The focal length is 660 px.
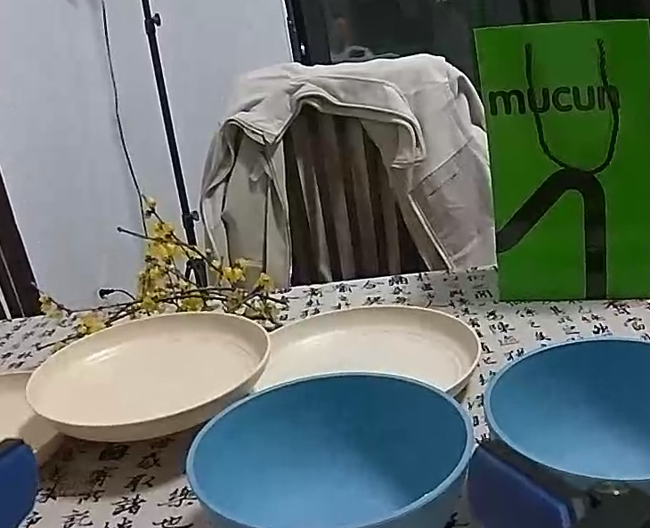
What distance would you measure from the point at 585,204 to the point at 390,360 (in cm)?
24.8

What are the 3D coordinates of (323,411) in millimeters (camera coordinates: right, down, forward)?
(0, 92, 408)

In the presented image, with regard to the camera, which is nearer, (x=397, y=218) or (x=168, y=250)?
(x=168, y=250)

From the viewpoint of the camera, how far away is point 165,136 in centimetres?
187.2

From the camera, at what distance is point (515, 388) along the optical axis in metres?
0.39

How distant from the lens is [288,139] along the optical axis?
54.17 inches

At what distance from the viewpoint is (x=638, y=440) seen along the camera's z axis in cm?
37.9

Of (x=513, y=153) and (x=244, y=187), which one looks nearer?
(x=513, y=153)

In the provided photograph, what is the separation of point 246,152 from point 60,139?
2.116 feet

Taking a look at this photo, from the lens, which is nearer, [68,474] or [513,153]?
[68,474]

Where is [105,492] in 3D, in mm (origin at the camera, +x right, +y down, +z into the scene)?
(-155, 164, 435)

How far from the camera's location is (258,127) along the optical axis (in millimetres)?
1299

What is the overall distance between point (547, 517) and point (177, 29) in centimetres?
191.9

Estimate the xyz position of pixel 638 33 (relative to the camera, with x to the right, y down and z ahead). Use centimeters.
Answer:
(29.9, -21.7, 54.8)

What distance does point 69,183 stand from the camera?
5.524ft

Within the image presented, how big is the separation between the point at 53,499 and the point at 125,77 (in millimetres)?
1588

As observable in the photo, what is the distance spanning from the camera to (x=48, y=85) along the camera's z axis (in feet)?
5.30

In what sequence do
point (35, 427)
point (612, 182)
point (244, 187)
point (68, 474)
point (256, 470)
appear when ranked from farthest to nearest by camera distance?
point (244, 187)
point (612, 182)
point (35, 427)
point (68, 474)
point (256, 470)

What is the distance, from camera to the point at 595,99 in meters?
0.58

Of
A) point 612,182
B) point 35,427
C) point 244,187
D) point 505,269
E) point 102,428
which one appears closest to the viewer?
point 102,428

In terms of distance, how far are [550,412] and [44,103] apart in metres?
1.56

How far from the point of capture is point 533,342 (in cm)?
57.4

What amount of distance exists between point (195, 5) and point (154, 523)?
1.73 m
